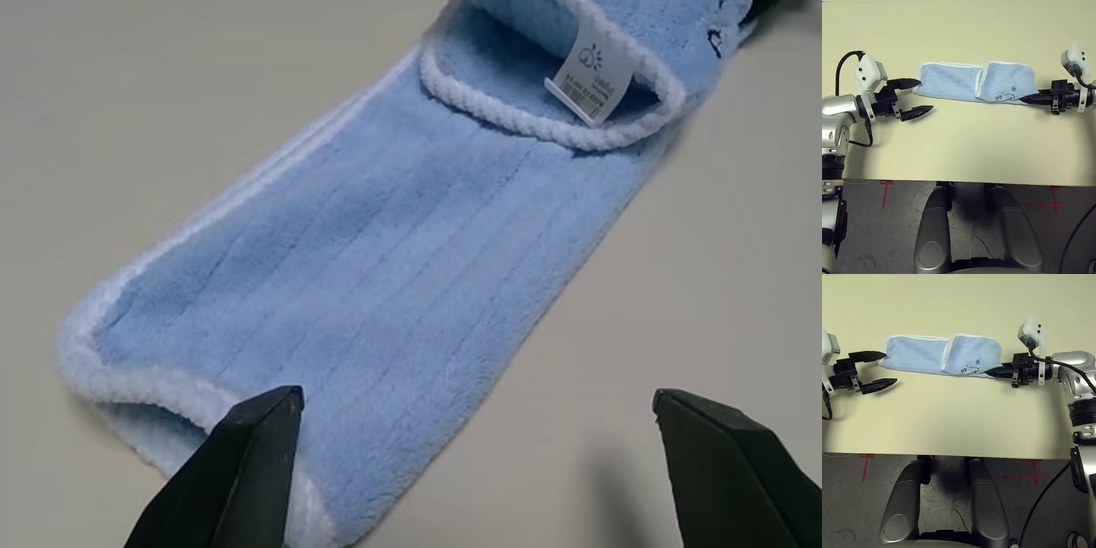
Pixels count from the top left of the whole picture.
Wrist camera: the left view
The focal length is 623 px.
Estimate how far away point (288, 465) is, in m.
0.11
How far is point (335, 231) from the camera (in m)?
0.14
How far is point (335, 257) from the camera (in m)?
0.14
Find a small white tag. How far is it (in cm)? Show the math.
Location: (592, 80)
Edge pixels: (572, 109), (610, 41)
Size in pixels = sqrt((610 - 572)^2 + (109 - 41)^2) = 78 px
Real size: about 1.9 cm
Depth = focal length * real size / size in pixels = 623 * 1.9 / 78 = 15.2 cm
